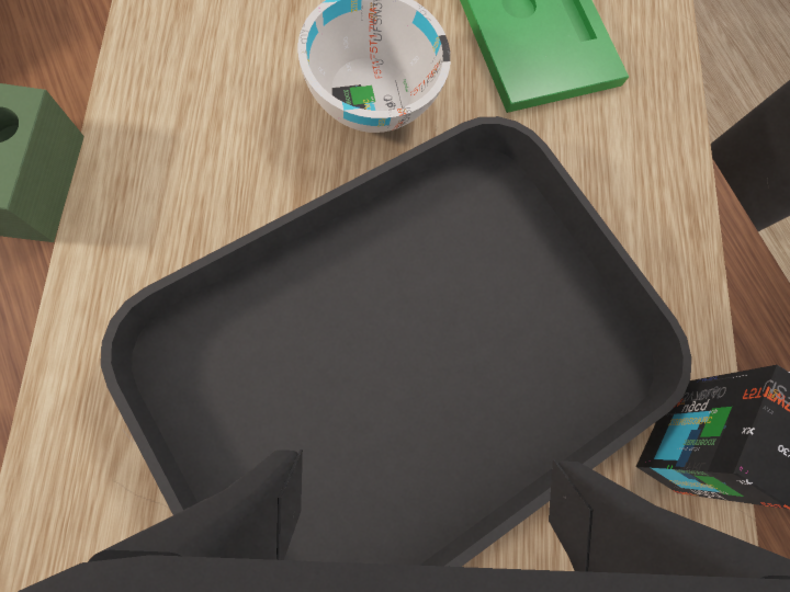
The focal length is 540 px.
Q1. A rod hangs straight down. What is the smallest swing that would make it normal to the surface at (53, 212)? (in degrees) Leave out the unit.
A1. 90

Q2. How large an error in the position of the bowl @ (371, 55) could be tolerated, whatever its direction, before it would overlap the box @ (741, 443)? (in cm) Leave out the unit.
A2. 20.3

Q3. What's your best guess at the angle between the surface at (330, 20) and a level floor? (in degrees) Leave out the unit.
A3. 78

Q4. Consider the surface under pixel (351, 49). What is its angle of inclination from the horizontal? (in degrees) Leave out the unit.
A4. 58

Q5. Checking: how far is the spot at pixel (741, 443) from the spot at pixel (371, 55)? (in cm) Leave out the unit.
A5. 28.3

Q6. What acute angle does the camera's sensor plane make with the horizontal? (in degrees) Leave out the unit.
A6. 16

